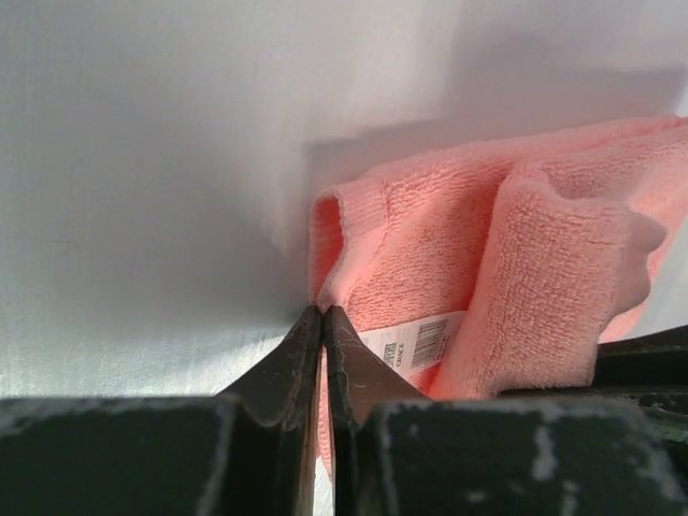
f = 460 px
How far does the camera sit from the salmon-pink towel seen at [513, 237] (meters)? It's roughly 0.153 meters from the lens.
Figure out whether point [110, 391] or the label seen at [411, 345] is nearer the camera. Pretty sure it's point [110, 391].
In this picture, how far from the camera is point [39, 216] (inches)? Roughly 3.4 inches.
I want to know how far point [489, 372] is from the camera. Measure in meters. That's 0.164 meters.
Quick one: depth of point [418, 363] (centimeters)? Point [418, 363] sits about 18.1 centimeters away.
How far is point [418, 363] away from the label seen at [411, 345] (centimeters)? That's roughly 1.2 centimeters.
